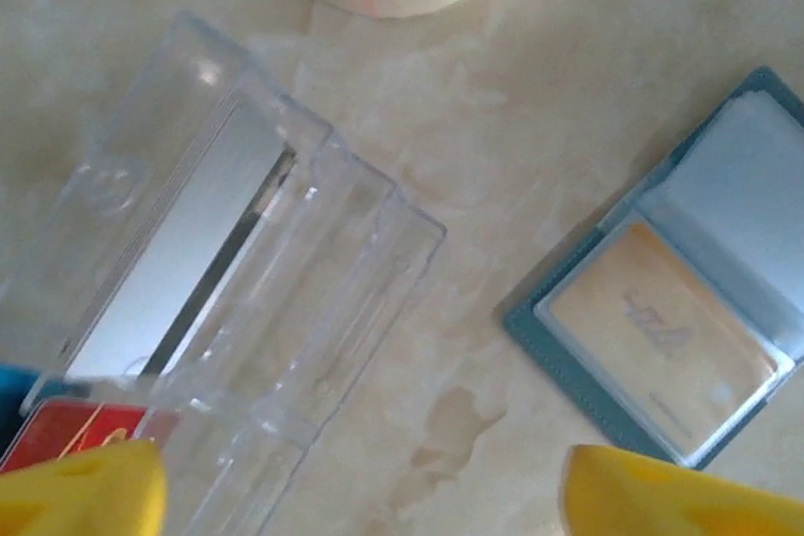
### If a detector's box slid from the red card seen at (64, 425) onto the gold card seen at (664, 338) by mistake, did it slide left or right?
right

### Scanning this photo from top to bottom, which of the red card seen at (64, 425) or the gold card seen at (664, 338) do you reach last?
the red card

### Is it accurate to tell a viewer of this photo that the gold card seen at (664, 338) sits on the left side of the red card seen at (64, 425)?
no

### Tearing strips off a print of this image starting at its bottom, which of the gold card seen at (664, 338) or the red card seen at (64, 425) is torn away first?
the red card

